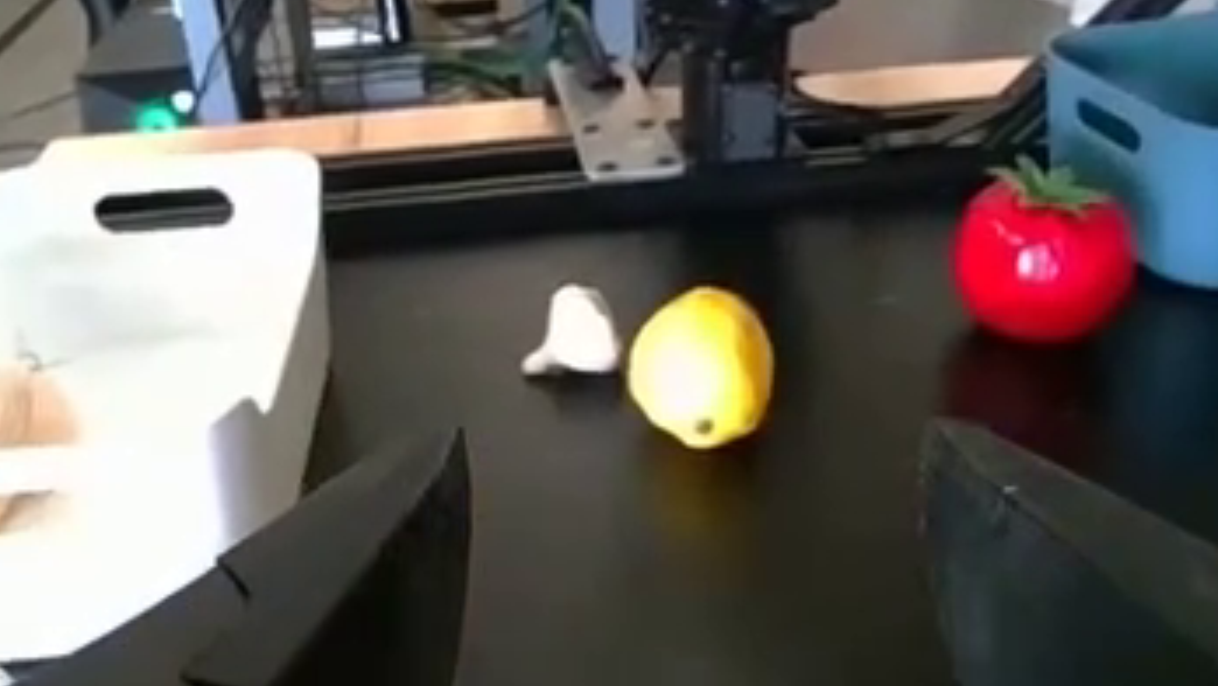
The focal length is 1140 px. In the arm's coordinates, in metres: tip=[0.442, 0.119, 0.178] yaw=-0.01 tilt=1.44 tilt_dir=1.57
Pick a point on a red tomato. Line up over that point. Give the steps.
Red tomato: at (1044, 243)
Where the gripper would land: below the image
Gap right in the image ~ 0.146 m
Gap up in the image ~ 0.304 m
Image right, in the arm's axes = (cos(yaw), sin(yaw)) = (cos(-0.01), sin(-0.01)) = (1.000, -0.010)
Image up, in the arm's axes = (-sin(yaw), cos(yaw)) = (0.010, 1.000)
Move = gap right * image right + gap up * image up = 0.146 * (1.000, -0.010) + 0.304 * (0.010, 1.000) = (0.149, 0.303) m
New position = tip + move = (0.442, 0.119) + (0.149, 0.303) = (0.591, 0.422) m
Length of the move = sqrt(0.149**2 + 0.303**2) = 0.338 m
Lined up already (within 0.02 m)? 0.338 >= 0.02, so no
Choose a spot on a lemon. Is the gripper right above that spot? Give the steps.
Lemon: at (705, 362)
Where the gripper would land: below the image
Gap right in the image ~ 0.011 m
Gap up in the image ~ 0.250 m
Image right, in the arm's axes = (cos(yaw), sin(yaw)) = (cos(-0.01), sin(-0.01)) = (1.000, -0.010)
Image up, in the arm's axes = (-sin(yaw), cos(yaw)) = (0.010, 1.000)
Move = gap right * image right + gap up * image up = 0.011 * (1.000, -0.010) + 0.250 * (0.010, 1.000) = (0.013, 0.250) m
New position = tip + move = (0.442, 0.119) + (0.013, 0.250) = (0.455, 0.369) m
Length of the move = sqrt(0.013**2 + 0.250**2) = 0.250 m
Lined up (within 0.02 m)? 0.250 >= 0.02, so no
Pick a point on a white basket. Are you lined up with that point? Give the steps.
White basket: at (166, 320)
Where the gripper would land: below the image
Gap right in the image ~ -0.212 m
Gap up in the image ~ 0.329 m
Image right, in the arm's axes = (cos(yaw), sin(yaw)) = (cos(-0.01), sin(-0.01)) = (1.000, -0.010)
Image up, in the arm's axes = (-sin(yaw), cos(yaw)) = (0.010, 1.000)
Move = gap right * image right + gap up * image up = -0.212 * (1.000, -0.010) + 0.329 * (0.010, 1.000) = (-0.209, 0.331) m
New position = tip + move = (0.442, 0.119) + (-0.209, 0.331) = (0.233, 0.450) m
Length of the move = sqrt((-0.209)**2 + 0.331**2) = 0.391 m
Lined up (within 0.02 m)? 0.391 >= 0.02, so no
